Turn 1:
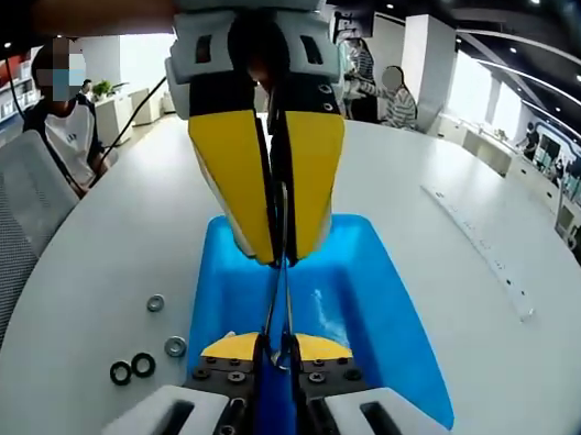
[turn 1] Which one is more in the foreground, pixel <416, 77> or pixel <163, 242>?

pixel <163, 242>

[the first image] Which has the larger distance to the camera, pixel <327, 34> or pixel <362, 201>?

pixel <362, 201>

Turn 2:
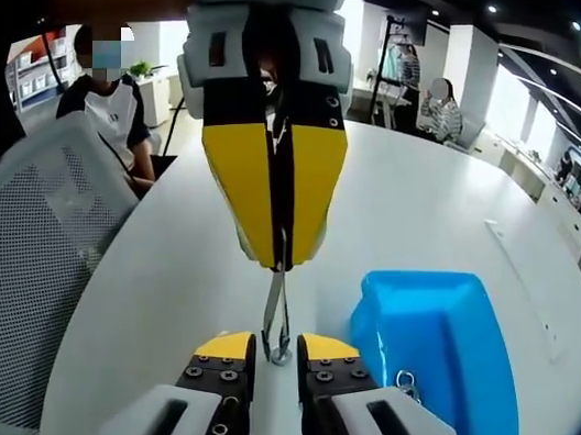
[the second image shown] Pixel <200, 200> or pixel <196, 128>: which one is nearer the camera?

pixel <200, 200>

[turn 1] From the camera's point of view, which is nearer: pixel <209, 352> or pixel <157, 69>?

pixel <209, 352>

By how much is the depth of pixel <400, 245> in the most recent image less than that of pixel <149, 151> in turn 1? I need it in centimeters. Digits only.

15.1

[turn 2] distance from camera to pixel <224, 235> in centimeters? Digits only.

23.4

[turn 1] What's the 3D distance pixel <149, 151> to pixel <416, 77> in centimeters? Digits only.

421.8

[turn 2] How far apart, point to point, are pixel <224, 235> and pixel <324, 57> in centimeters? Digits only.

19.4

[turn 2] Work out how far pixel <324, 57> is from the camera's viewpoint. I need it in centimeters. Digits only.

8.4

